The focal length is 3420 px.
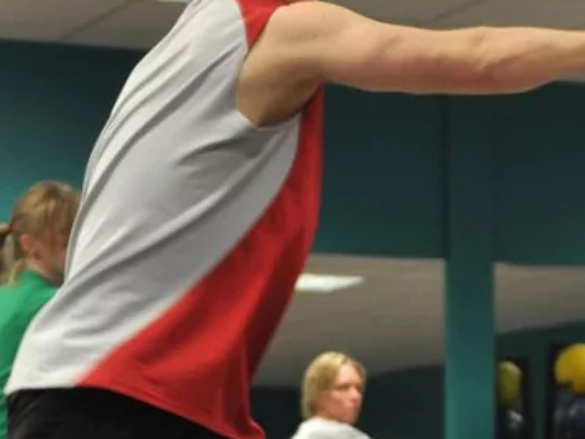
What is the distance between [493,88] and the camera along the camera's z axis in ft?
13.3

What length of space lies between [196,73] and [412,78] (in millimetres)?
333

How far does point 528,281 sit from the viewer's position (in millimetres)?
15562

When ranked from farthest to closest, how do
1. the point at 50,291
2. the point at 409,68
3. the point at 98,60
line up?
1. the point at 98,60
2. the point at 50,291
3. the point at 409,68

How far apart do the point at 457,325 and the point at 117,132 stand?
35.4 feet

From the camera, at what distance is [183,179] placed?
13.9 feet

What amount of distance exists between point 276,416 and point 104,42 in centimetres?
414

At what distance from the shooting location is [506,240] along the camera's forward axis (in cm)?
1529

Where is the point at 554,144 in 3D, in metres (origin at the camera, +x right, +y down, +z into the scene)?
(1.18, -0.34, 15.47)

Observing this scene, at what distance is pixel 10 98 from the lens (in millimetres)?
14059

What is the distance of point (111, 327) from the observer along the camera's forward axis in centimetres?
421

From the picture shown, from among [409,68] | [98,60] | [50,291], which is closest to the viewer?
[409,68]

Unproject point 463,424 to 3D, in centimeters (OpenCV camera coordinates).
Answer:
(75, 90, 1505)

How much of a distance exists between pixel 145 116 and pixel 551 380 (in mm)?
11224

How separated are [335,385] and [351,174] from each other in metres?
4.28

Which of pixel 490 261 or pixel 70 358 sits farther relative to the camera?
pixel 490 261

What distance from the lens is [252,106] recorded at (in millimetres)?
4225

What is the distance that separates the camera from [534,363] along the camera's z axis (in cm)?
1730

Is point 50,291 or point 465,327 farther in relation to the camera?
point 465,327

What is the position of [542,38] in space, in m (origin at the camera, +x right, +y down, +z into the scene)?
(0.29, -0.21, 4.04)

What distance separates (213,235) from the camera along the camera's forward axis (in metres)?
4.21

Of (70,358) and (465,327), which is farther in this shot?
(465,327)

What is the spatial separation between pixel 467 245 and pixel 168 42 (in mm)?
10861
